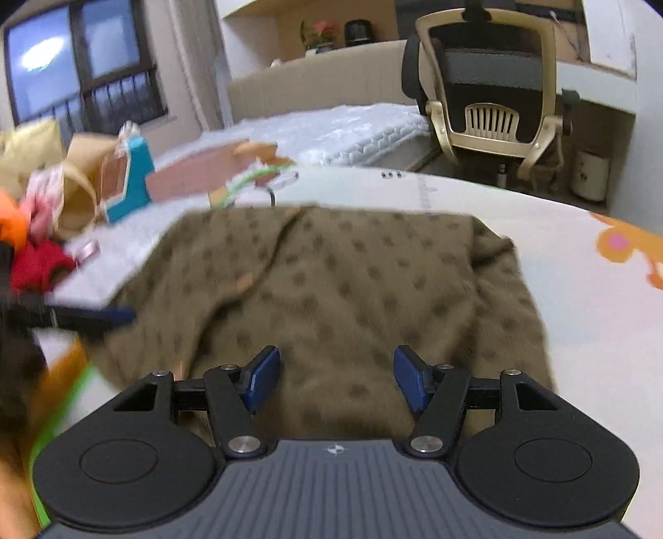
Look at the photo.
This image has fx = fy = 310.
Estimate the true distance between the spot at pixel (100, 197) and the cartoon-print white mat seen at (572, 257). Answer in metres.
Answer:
0.91 m
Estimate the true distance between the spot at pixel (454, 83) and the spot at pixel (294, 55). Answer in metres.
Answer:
1.63 m
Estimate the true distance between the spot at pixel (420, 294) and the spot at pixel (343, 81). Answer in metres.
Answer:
1.56 m
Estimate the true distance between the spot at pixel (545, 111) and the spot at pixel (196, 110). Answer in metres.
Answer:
2.69 m
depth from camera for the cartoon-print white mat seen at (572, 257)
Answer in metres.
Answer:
0.21 m
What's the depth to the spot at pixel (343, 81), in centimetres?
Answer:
134 cm
